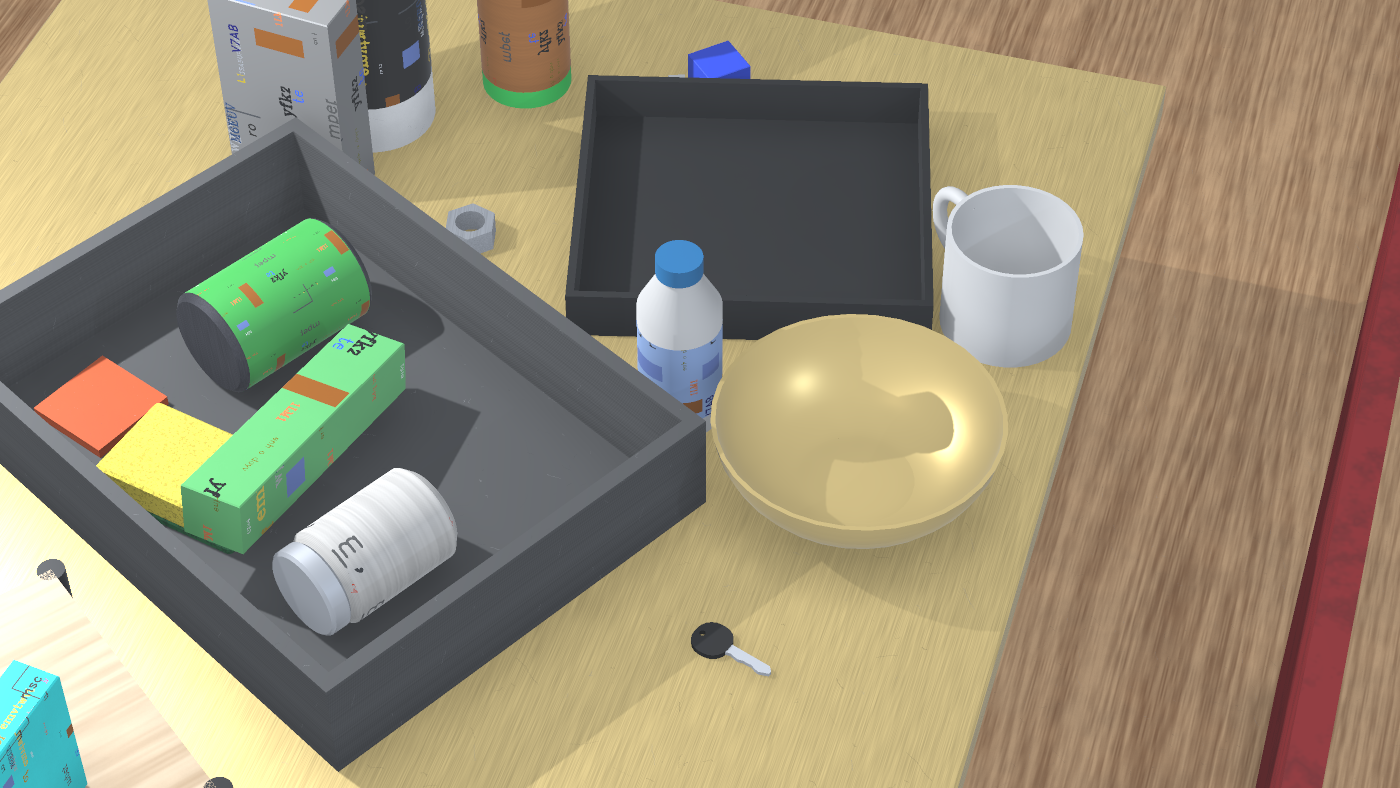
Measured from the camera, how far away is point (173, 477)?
1.77 metres

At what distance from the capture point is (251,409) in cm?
185.4

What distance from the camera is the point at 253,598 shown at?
174.4cm

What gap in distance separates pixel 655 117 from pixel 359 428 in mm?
384

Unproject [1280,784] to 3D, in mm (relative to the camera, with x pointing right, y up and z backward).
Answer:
(303, -204, -1484)

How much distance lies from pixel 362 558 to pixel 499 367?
23.2 centimetres

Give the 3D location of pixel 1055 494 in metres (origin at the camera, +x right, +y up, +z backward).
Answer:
(0.336, -0.095, -2.689)

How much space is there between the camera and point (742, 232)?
1971 millimetres

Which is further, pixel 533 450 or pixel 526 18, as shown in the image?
pixel 526 18

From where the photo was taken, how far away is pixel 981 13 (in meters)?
3.19

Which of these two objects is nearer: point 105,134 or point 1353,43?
point 105,134

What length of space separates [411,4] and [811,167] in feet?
0.99

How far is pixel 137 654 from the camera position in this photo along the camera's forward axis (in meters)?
1.72

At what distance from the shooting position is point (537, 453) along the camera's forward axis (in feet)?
6.00

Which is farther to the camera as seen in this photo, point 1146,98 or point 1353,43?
point 1353,43

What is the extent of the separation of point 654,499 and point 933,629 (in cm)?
18.9

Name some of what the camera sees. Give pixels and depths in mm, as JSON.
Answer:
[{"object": "bowl", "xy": [858, 429], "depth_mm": 1839}, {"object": "nut", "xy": [473, 221], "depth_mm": 1972}]

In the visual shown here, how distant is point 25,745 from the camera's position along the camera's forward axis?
1379 mm
